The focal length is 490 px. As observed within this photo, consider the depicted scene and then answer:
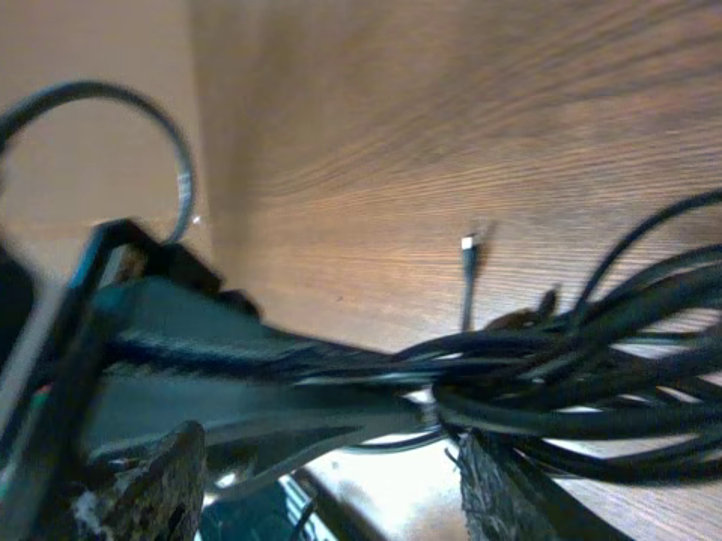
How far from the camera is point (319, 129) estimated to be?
440 mm

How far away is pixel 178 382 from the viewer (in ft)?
0.386

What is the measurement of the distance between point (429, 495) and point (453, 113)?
0.261 meters

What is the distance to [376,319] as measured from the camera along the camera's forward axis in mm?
389

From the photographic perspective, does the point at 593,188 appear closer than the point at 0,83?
Yes

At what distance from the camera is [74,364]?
0.122 meters

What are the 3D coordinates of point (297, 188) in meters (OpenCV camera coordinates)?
(-0.066, -0.085, 0.502)

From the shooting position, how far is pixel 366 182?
0.379m

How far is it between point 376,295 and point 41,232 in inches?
25.55

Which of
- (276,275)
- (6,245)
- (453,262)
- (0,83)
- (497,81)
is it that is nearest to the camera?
(6,245)

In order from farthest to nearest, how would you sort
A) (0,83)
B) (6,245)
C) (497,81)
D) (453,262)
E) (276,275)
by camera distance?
(0,83)
(276,275)
(453,262)
(497,81)
(6,245)

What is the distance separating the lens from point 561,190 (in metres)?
0.226

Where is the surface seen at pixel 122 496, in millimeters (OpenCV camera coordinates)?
(-31, 29, 62)

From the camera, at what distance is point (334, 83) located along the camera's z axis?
1.333ft

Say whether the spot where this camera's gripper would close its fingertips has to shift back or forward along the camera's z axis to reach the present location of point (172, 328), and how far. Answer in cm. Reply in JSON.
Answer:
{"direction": "forward", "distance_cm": 3.0}

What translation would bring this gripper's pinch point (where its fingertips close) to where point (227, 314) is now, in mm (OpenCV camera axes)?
(-31, -23, 34)

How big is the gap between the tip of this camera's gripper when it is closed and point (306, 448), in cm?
4.4

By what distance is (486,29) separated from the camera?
10.00 inches

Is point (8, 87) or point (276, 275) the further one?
point (8, 87)

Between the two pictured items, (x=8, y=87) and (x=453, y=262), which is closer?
(x=453, y=262)

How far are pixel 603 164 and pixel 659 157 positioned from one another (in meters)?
0.023

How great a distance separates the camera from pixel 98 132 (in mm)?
783

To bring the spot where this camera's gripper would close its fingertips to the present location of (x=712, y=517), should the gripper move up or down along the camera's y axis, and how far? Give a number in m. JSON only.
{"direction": "down", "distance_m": 0.058}

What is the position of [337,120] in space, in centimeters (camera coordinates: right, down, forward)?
(-2.0, -12.5, 40.8)

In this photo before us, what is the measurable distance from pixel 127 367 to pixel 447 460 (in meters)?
0.257

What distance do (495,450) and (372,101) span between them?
31.7 cm

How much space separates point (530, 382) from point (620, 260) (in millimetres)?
130
